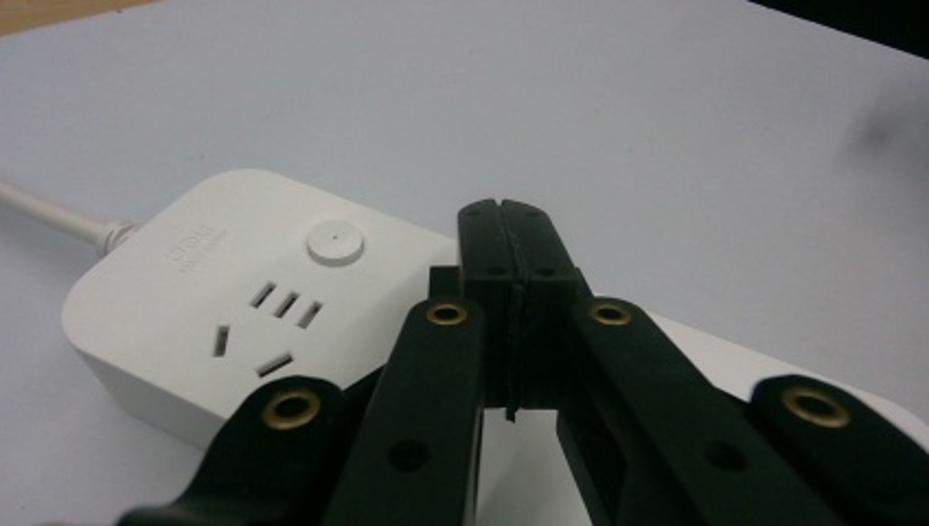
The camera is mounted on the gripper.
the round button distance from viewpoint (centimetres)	12.5
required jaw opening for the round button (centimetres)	1.4
